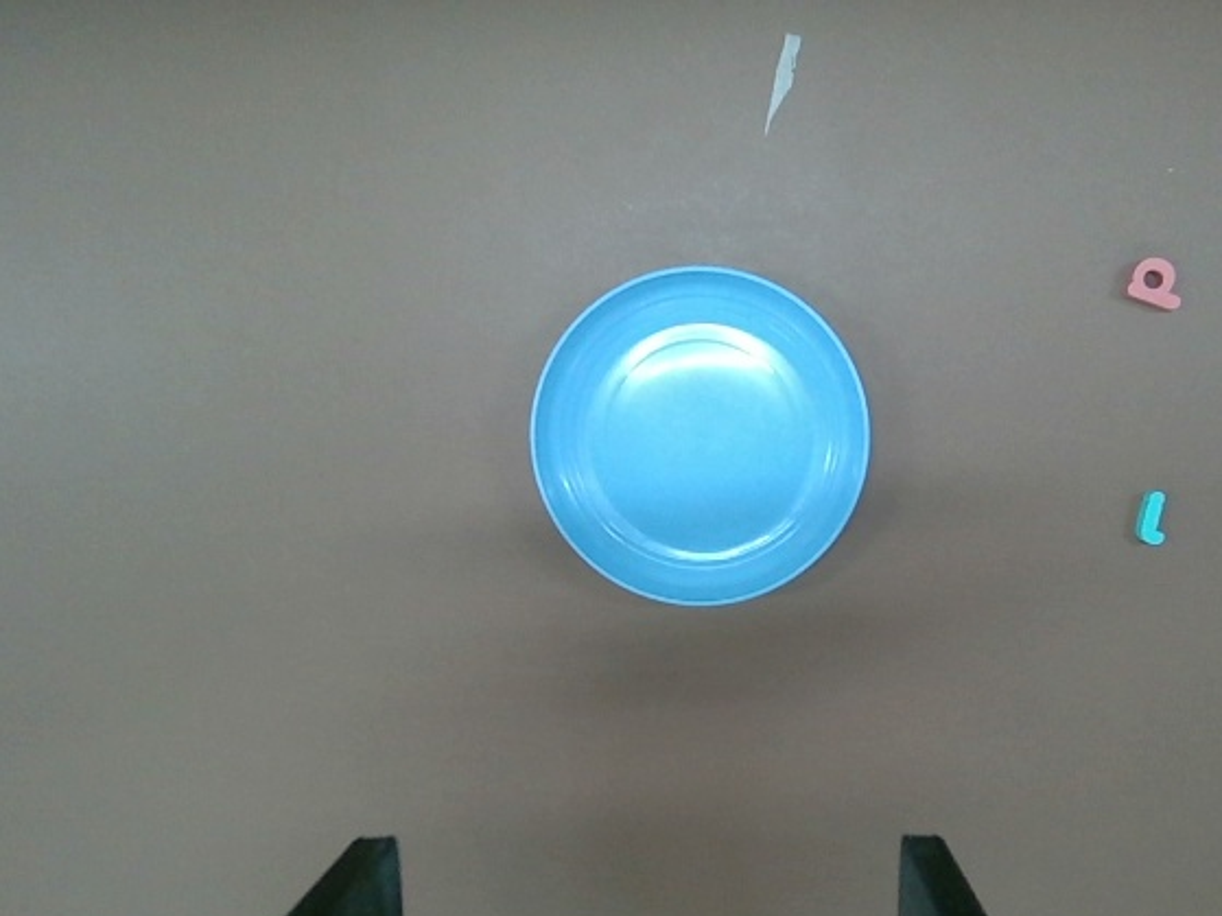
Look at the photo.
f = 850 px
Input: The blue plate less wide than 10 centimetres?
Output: no
